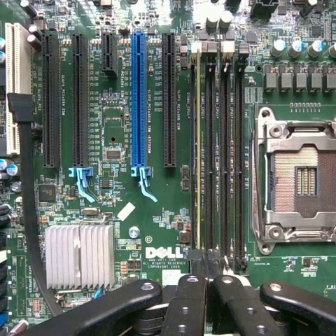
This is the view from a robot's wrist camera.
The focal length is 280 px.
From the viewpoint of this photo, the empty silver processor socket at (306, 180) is 7.3 in away.
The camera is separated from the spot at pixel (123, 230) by 7.7 in.
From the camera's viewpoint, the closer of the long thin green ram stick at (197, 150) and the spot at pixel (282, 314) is the spot at pixel (282, 314).
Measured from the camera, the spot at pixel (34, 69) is 7.8 in away.
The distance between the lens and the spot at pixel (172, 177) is 7.6 in.
